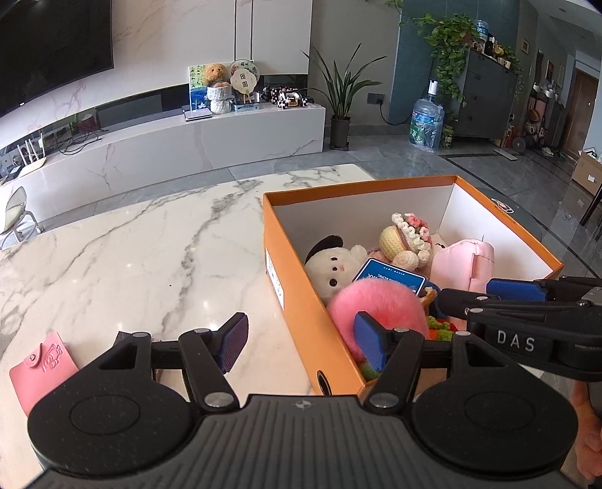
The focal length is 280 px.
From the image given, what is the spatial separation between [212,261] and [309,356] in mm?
205

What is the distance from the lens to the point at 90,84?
1020 mm

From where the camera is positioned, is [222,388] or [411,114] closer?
[222,388]

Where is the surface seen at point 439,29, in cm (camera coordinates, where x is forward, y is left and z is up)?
(152.0, -109.9, 178.4)

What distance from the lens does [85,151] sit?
41.78 inches

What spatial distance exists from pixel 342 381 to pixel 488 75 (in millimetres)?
2943

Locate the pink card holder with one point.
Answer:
(36,371)

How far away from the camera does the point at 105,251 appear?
1.227ft

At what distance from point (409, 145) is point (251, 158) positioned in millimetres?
1297

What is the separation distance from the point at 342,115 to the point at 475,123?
1.495 metres

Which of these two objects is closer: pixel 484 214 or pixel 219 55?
pixel 484 214

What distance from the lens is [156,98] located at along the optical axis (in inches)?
51.83

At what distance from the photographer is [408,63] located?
180.5 cm

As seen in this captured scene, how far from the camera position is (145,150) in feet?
4.063

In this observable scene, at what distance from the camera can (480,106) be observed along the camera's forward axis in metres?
2.011

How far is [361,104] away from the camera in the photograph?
1.944 metres

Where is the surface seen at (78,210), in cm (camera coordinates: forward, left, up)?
(117.8, 123.7, 22.5)
